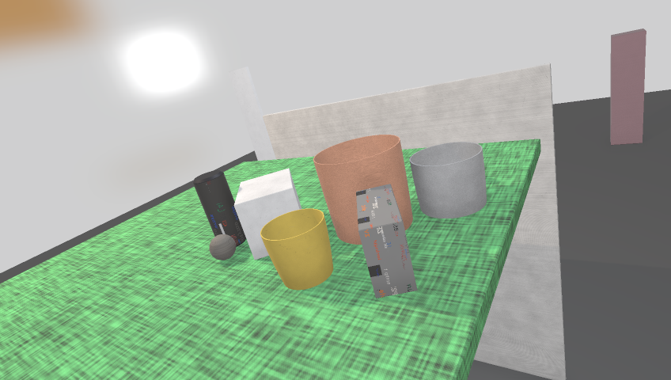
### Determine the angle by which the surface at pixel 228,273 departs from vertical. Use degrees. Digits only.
90

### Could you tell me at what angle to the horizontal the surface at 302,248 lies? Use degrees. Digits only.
87

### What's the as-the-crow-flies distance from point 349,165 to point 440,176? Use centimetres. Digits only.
13.7

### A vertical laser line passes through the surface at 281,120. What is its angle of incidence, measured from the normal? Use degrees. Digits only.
90

